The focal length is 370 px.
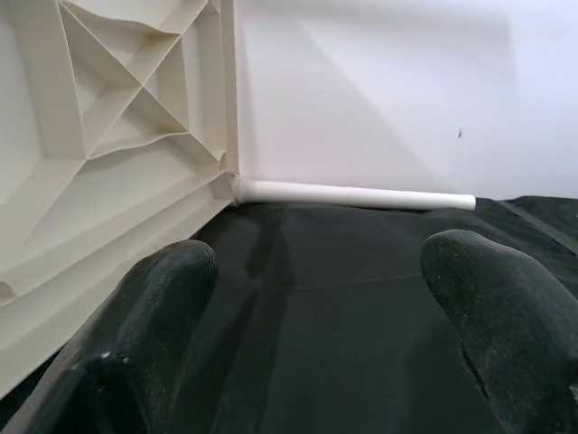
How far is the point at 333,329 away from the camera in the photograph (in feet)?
0.843

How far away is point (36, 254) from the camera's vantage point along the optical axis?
0.232m

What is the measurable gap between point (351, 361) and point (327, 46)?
45.6cm

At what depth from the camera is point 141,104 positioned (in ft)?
1.035

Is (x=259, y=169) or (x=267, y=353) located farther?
(x=259, y=169)

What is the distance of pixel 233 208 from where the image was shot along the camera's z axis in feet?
1.857

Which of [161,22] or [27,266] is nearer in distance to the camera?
[27,266]

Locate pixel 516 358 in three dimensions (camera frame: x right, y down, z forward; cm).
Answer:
(4.1, 2.6, 6.4)

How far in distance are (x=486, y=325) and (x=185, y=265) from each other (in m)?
0.064

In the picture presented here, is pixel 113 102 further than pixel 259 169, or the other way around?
pixel 259 169

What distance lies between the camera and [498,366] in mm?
68

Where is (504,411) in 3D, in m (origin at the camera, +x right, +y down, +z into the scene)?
(0.041, 0.038, 0.068)

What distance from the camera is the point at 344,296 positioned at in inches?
11.84

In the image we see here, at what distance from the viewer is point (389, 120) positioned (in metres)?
0.573

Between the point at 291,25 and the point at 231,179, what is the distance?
238mm

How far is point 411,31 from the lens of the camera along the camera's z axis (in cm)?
51.3

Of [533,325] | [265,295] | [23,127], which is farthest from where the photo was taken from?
[265,295]

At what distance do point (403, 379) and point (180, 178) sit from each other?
32.7 centimetres

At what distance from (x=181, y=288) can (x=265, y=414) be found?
14.5 centimetres

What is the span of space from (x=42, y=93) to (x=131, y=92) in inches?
2.52

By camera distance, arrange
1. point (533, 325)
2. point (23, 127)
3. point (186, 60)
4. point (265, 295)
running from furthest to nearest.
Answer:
point (186, 60), point (265, 295), point (23, 127), point (533, 325)

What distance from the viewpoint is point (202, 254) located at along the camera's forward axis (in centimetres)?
8.6

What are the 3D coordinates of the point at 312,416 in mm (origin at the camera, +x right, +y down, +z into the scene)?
(13, 107, 187)
